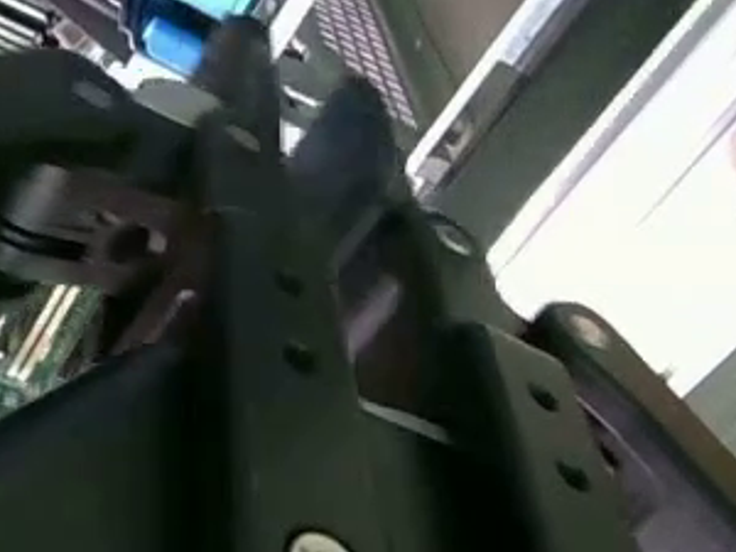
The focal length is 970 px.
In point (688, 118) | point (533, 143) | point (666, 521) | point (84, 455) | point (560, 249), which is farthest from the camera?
point (560, 249)

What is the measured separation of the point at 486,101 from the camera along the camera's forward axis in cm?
20.8

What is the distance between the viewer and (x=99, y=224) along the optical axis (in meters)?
0.107

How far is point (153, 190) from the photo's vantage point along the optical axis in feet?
0.355

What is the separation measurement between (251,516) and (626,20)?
15.8 cm

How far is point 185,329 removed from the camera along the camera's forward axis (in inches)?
3.53

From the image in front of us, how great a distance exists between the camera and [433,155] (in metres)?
0.216

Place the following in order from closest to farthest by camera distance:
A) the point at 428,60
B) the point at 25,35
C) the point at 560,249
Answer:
the point at 428,60
the point at 25,35
the point at 560,249

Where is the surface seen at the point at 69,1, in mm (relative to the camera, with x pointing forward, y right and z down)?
(262, -84, -78)

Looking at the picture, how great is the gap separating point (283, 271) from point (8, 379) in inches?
14.81

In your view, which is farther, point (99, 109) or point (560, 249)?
point (560, 249)

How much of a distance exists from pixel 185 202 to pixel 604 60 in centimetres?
12.3

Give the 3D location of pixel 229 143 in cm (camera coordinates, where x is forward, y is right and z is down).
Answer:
(11.3, -1.6, -1.6)

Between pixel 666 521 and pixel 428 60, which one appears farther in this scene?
pixel 428 60

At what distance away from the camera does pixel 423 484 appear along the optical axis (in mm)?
92

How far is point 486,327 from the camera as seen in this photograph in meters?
0.107

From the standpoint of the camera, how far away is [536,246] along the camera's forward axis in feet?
1.512

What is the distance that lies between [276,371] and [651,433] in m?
0.054

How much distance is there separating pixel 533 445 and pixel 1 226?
5.8 centimetres

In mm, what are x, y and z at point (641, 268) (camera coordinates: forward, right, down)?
(478, 126, -5)

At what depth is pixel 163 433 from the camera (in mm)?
79

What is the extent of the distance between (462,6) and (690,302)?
0.871ft
